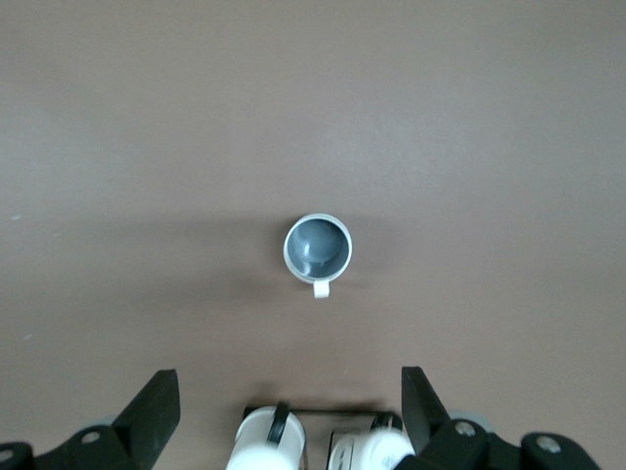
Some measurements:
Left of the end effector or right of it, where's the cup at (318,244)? The cup at (318,244)? right.
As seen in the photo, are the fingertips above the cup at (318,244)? No.
